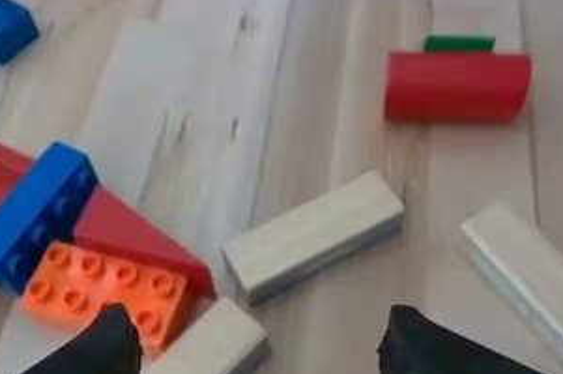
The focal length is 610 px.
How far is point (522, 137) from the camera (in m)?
0.28
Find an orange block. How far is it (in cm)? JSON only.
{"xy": [86, 281], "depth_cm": 25.0}
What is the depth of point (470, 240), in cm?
24.2
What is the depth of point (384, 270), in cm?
25.5
